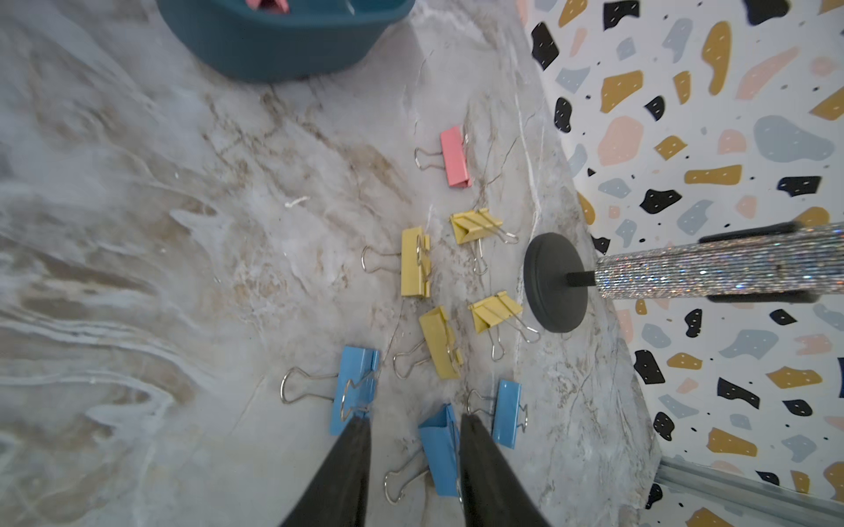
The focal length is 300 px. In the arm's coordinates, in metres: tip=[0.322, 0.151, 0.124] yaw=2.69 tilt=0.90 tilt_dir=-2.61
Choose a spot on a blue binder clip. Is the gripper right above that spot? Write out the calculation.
Blue binder clip: pixel (353, 398)
Going straight down, the gripper lands at: (311, 385)
Offset right in the image ~ 0.025 m
Offset up in the image ~ -0.009 m
Image right, in the arm's axes = (cos(yaw), sin(yaw)) = (cos(2.69), sin(2.69)) = (-0.900, 0.436)
Image up, in the arm's axes = (-sin(yaw), cos(yaw)) = (-0.436, -0.900)
Move = offset right * image right + offset up * image up = 0.025 * (-0.900, 0.436) + (-0.009) * (-0.436, -0.900) = (-0.019, 0.019) m
Goal = tip + move = (0.322, 0.151) + (-0.019, 0.019) = (0.303, 0.170) m
Length of the move = sqrt((-0.019)**2 + 0.019**2) = 0.027 m
Lined up (within 0.02 m)? 0.027 >= 0.02, so no
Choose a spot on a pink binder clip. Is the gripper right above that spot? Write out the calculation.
Pink binder clip: pixel (452, 139)
Going straight down, the gripper lands at: (311, 385)
Offset right in the image ~ 0.108 m
Offset up in the image ~ 0.200 m
Image right, in the arm's axes = (cos(yaw), sin(yaw)) = (cos(2.69), sin(2.69)) = (-0.900, 0.436)
Image up, in the arm's axes = (-sin(yaw), cos(yaw)) = (-0.436, -0.900)
Move = offset right * image right + offset up * image up = 0.108 * (-0.900, 0.436) + 0.200 * (-0.436, -0.900) = (-0.184, -0.133) m
Goal = tip + move = (0.322, 0.151) + (-0.184, -0.133) = (0.138, 0.018) m
Length of the move = sqrt((-0.184)**2 + (-0.133)**2) = 0.227 m
Lined up (within 0.02 m)? 0.227 >= 0.02, so no
